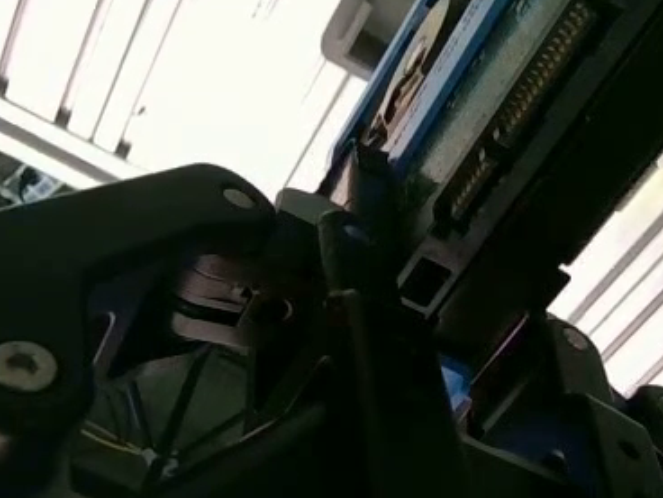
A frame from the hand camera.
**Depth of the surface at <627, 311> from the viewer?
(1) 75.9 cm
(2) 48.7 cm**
(2) 48.7 cm

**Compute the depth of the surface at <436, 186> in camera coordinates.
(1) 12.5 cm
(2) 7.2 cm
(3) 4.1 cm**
(1) 12.5 cm

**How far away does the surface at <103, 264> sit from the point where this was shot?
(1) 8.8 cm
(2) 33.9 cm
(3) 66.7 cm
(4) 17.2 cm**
(1) 8.8 cm

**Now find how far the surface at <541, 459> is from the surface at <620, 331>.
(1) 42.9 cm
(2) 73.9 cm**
(1) 42.9 cm

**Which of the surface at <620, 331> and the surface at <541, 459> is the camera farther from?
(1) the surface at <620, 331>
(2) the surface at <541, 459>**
(1) the surface at <620, 331>

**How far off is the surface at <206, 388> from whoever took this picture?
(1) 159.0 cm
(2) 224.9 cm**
(1) 159.0 cm

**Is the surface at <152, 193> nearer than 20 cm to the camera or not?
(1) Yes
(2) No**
(1) Yes

